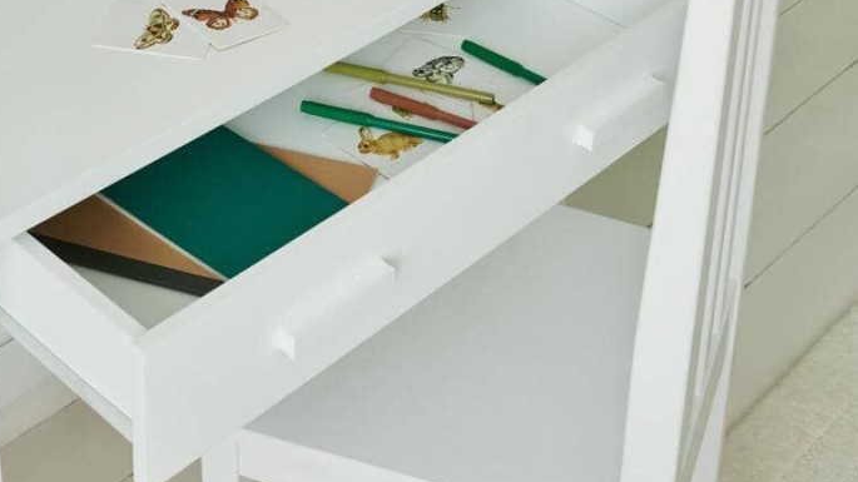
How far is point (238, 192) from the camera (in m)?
1.393
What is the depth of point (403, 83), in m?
1.526
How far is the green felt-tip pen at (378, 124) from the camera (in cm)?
146.4
